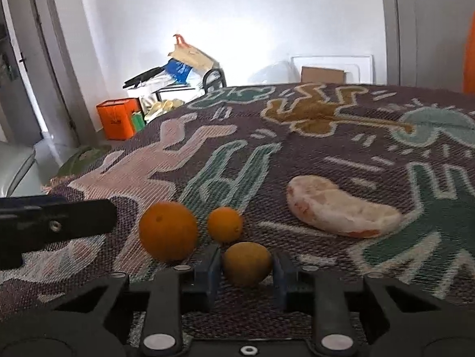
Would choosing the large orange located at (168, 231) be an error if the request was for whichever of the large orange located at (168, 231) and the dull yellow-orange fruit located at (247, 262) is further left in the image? no
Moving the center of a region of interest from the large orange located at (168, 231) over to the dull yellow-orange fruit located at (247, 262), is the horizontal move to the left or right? right
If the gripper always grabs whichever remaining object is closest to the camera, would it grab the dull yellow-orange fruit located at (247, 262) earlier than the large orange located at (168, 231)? yes
